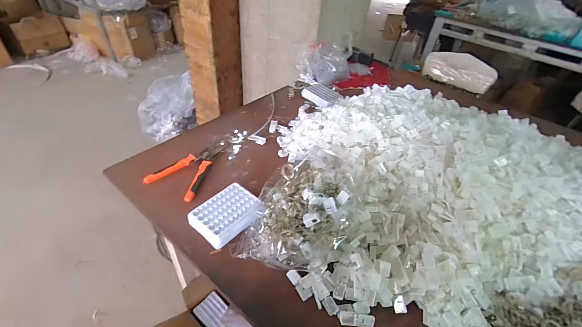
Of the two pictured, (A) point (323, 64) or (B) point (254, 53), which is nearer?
(A) point (323, 64)

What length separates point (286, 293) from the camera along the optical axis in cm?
47.2

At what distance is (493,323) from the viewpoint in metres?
0.462

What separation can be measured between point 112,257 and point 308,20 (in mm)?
1347

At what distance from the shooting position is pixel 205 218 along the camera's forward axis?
0.548m

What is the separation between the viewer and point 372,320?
455 mm

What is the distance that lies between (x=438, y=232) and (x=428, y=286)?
11.1 cm

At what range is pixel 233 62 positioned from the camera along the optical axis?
146.5 cm

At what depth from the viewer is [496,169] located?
529 millimetres

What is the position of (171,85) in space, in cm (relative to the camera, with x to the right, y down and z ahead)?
(-75.1, -48.9, 174.7)

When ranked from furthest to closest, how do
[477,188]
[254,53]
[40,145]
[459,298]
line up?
[40,145], [254,53], [477,188], [459,298]

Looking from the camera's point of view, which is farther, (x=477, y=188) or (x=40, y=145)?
(x=40, y=145)

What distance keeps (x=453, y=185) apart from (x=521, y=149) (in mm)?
163

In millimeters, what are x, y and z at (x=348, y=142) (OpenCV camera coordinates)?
(144, -53, 698)

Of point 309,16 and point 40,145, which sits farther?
point 40,145

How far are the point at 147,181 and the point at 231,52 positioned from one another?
983mm

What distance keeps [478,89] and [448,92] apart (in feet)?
0.490

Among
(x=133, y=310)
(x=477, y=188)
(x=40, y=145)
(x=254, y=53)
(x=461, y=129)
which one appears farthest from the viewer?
(x=40, y=145)

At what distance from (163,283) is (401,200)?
1028 millimetres

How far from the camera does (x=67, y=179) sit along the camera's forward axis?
1897 mm

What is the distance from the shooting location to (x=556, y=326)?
41.4 centimetres

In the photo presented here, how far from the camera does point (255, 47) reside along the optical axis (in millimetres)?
1349

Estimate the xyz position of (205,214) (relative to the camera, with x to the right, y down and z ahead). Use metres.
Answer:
(-0.171, 0.101, 0.555)
